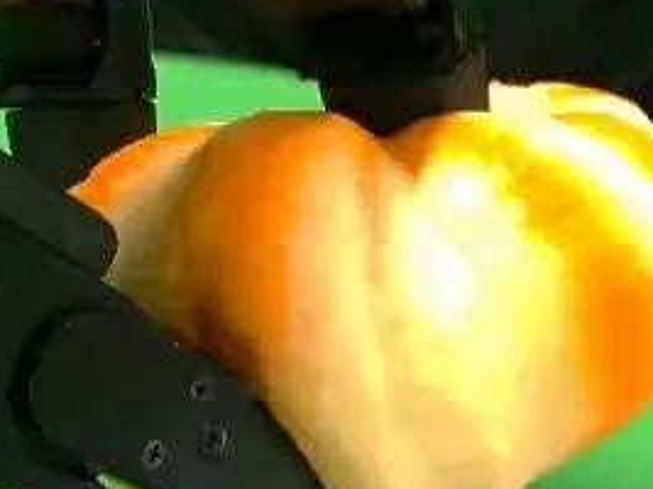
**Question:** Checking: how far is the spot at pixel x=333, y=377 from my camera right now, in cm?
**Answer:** It's roughly 11.2 cm from the lens.

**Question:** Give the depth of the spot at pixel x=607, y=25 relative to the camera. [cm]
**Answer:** Roughly 75.6 cm from the viewpoint.

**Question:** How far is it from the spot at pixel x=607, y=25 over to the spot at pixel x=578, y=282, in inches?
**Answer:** Straight line: 27.0 in.

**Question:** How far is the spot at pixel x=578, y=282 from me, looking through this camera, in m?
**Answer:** Depth: 0.124 m.

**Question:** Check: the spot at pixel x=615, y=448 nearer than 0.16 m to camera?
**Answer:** No.

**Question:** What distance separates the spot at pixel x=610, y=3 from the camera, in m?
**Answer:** About 0.750 m from the camera.

